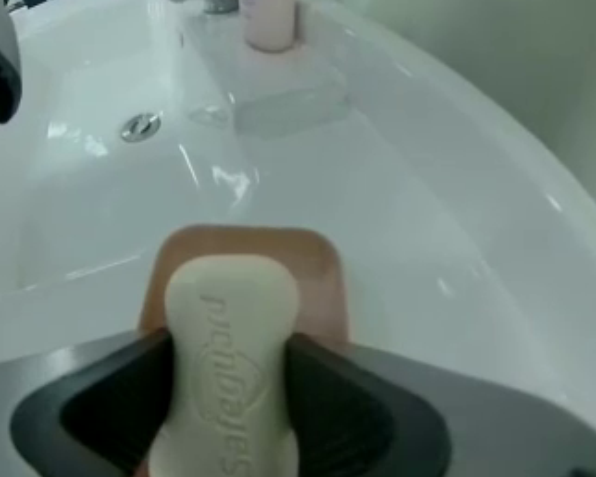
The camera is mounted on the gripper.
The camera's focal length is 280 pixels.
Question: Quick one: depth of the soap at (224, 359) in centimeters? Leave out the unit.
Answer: 9.5

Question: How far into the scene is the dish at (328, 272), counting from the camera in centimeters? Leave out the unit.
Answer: 11.9

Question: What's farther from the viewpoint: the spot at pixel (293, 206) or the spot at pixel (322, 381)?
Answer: spot at pixel (293, 206)

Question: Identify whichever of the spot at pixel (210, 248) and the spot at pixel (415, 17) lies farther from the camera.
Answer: spot at pixel (415, 17)

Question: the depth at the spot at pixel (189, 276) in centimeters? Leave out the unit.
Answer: 9.9

